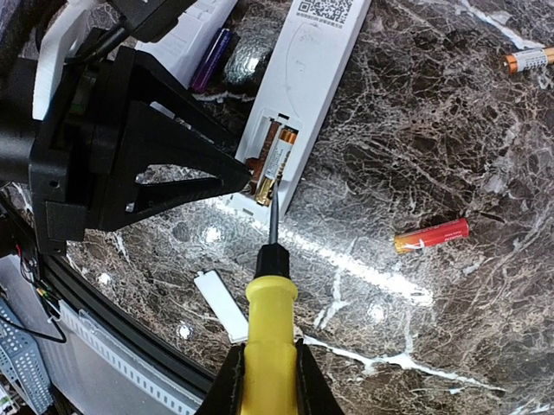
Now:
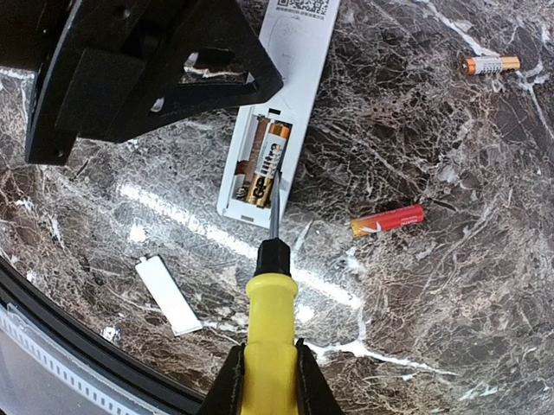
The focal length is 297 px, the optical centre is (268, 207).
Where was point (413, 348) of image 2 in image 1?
[461, 363]
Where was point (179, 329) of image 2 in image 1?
[235, 337]
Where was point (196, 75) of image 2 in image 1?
[236, 100]
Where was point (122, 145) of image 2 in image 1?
[175, 170]
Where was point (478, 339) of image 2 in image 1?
[529, 355]
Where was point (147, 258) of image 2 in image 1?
[204, 272]
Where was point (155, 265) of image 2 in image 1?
[211, 279]
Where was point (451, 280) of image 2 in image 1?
[501, 295]
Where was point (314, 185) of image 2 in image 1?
[357, 202]
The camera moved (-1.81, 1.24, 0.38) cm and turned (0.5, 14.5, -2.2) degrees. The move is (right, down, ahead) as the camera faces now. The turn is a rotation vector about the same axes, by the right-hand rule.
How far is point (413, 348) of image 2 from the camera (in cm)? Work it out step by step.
Same point in image 1: (461, 363)
Lens distortion: too large to triangulate
Estimated depth ~ 18.3 cm
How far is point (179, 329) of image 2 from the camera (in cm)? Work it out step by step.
Same point in image 1: (235, 337)
Lens distortion: too large to triangulate
Estimated depth ~ 20.3 cm
